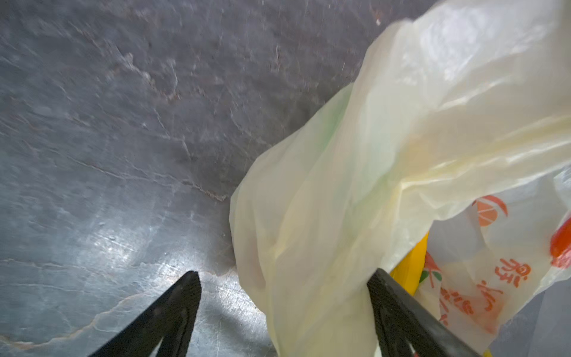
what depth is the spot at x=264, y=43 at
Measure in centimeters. 17.4cm
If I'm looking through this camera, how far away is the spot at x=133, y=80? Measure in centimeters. 13.6cm
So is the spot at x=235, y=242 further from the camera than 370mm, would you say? nope
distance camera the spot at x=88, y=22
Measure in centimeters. 12.5cm
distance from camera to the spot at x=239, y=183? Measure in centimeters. 17.1cm
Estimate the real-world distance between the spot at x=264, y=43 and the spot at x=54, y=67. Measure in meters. 0.140m
